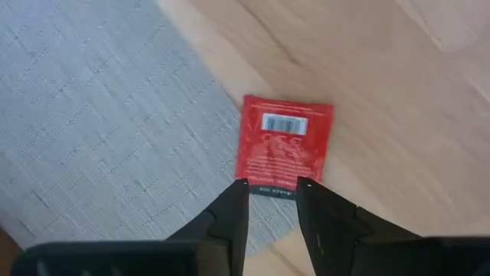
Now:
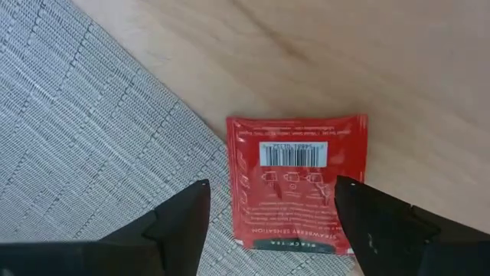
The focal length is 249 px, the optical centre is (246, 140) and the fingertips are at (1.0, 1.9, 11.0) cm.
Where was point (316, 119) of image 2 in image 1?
[302, 103]
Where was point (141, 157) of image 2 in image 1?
[177, 116]
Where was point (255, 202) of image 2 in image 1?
[253, 156]
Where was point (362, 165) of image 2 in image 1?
[326, 138]
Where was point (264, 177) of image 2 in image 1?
[263, 138]
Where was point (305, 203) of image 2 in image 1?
[286, 159]
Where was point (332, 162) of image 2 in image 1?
[308, 133]
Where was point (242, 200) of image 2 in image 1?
[245, 154]
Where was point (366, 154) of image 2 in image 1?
[330, 131]
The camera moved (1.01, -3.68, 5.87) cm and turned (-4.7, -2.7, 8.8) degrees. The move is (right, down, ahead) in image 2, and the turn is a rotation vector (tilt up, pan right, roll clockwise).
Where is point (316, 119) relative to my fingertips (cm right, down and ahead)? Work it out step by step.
Match in image 1: (302, 103)
Lens distortion: small
Corrected for the turn = (302, 103) rotated by (4.7, 2.7, -8.8) degrees = (307, 72)
Shift in y = 72 - 119 = -47 px
Pixels from centre = 72 - 140 = -68 px
Depth = (focal length * move down - pixels from centre * move ahead) / shift = (249 * (-3.68) - (-68) * 5.87) / (-47) = (-916.32 - (-399.16)) / (-47) = -517.16 / (-47) = 11.0 cm
Right of the camera = (x - centre x) * depth / focal length = (316 - 246) * 11.0 / 249 = 3.1 cm
Down from the camera = (y - centre y) * depth / focal length = (119 - 140) * 11.0 / 249 = -0.9 cm
Offset = (right, down, depth) - fingertips = (3.1, -0.9, 11.0) - (1.0, 1.9, 11.0) = (2.1, -2.8, 0.0) cm
Between the fingers? no
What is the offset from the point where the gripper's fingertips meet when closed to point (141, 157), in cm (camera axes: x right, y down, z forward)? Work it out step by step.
Match in image 1: (177, 116)
Lens distortion: small
Corrected for the turn = (177, 116) rotated by (4.7, 2.7, -8.8) degrees = (184, 106)
Shift in y = 106 - 157 = -51 px
Pixels from centre = 106 - 140 = -34 px
Depth = (focal length * move down - pixels from centre * move ahead) / shift = (249 * (-3.68) - (-34) * 5.87) / (-51) = (-916.32 - (-199.58)) / (-51) = -716.74 / (-51) = 14.1 cm
Right of the camera = (x - centre x) * depth / focal length = (141 - 246) * 14.1 / 249 = -5.9 cm
Down from the camera = (y - centre y) * depth / focal length = (157 - 140) * 14.1 / 249 = 1.0 cm
Offset = (right, down, depth) - fingertips = (-5.9, 1.0, 14.1) - (1.0, 1.9, 11.0) = (-6.9, -0.9, 3.1) cm
Between the fingers? no
